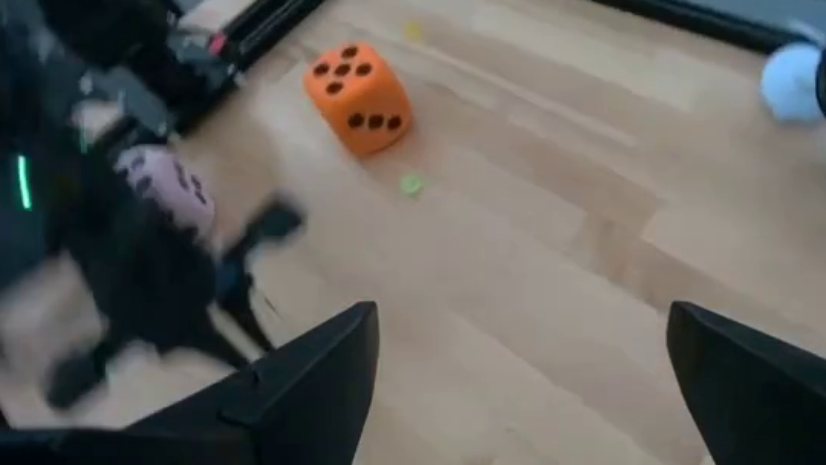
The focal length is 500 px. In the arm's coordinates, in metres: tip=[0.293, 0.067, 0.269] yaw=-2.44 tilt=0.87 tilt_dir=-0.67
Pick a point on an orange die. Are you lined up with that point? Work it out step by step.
Orange die: pixel (354, 87)
Spot straight below the gripper: (587, 449)
Offset right in the image ≈ -0.182 m
Offset up in the image ≈ 0.308 m
Image right, in the arm's axes = (cos(yaw), sin(yaw)) = (cos(-2.44), sin(-2.44)) = (-0.764, -0.645)
Image up, in the arm's axes = (-sin(yaw), cos(yaw)) = (0.645, -0.764)
Move = offset right * image right + offset up * image up = -0.182 * (-0.764, -0.645) + 0.308 * (0.645, -0.764) = (0.338, -0.118) m
Target = tip + move = (0.293, 0.067) + (0.338, -0.118) = (0.631, -0.051) m
Length of the move = sqrt(0.338^2 + (-0.118)^2) = 0.358 m
Lined up (within 0.02 m)? 0.358 >= 0.02, so no
